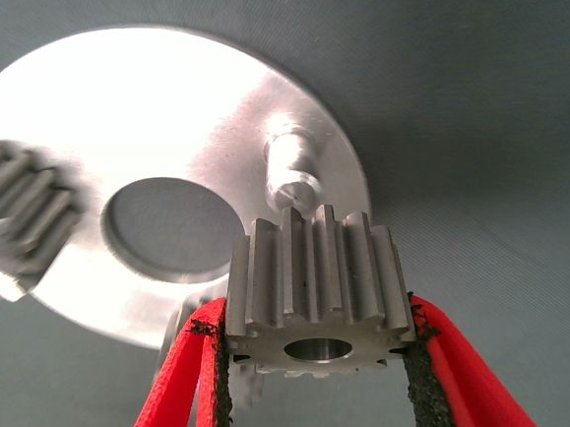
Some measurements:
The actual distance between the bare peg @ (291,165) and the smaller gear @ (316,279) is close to 3.4 cm.
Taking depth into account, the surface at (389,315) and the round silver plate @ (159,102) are 8.2 cm apart.
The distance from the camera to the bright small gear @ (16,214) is 10.0 cm.
